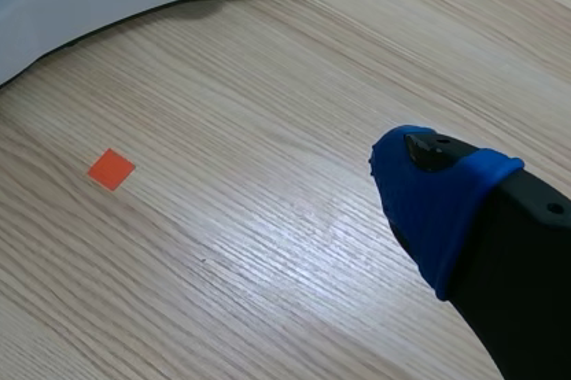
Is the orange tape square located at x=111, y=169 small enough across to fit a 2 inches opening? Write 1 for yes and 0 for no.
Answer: 1
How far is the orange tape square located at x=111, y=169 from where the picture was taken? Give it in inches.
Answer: about 11.8 inches
